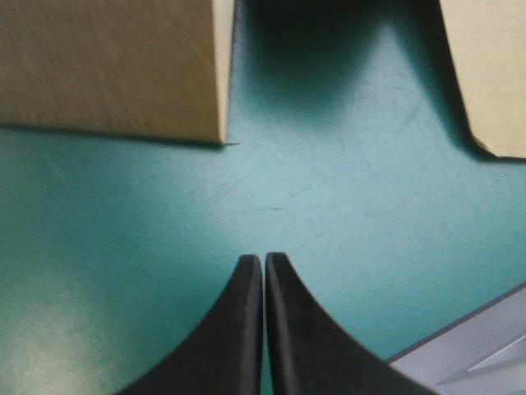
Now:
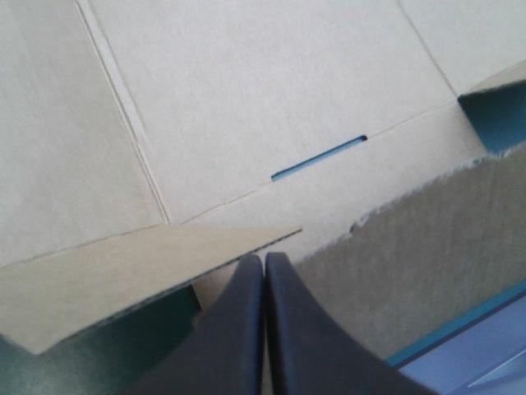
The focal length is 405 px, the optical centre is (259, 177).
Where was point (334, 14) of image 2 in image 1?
out of view
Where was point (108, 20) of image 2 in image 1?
out of view
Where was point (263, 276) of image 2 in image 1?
on the gripper
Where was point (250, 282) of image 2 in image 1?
on the gripper
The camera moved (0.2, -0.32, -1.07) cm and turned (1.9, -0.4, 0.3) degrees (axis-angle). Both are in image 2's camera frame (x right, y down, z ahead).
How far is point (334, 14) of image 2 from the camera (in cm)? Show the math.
Match in image 1: out of view, so can't triangulate
Estimated depth ≈ 24.3 cm
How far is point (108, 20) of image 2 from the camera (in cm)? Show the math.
Match in image 1: out of view, so can't triangulate
Estimated depth ≈ 22.8 cm
